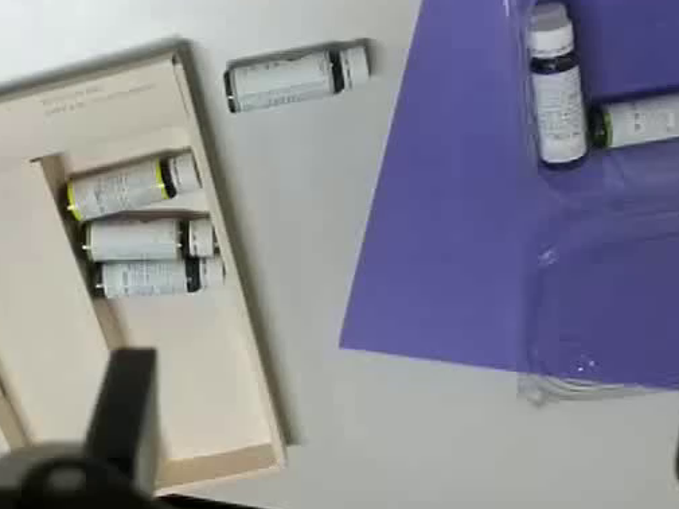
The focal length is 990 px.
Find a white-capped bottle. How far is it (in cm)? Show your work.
Position in the image: (555, 77)
Endpoints: (548, 2), (564, 167)
Size in the image = sqrt((564 - 548)^2 + (167 - 2)^2) = 166 px
Physical size: about 8.7 cm
Distance = focal length * physical size / size in the image = 990 * 8.7 / 166 = 51.9 cm
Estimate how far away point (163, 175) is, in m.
0.562
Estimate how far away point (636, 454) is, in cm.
68.7
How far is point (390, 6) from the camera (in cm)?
53.6
